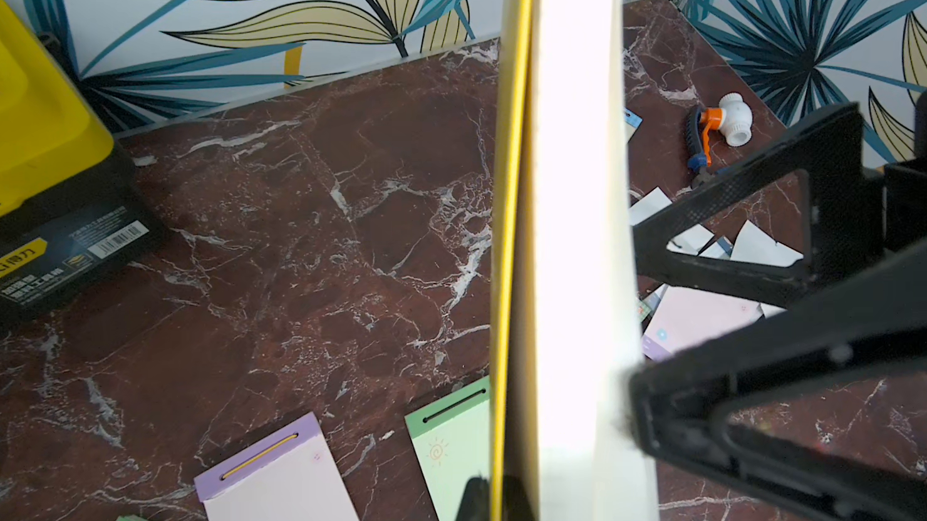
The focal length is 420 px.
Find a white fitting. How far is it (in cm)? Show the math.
Position in the image: (736, 113)
Edges: (734, 92), (738, 146)
Span in the image = √((738 − 734)² + (146 − 92)²) = 54 px
Actual span ≈ 7.6 cm
Depth = focal length × actual span ÷ span in the image = 420 × 7.6 ÷ 54 = 59.1 cm
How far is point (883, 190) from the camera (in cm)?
13.1
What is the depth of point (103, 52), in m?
0.42
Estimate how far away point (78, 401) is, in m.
0.35
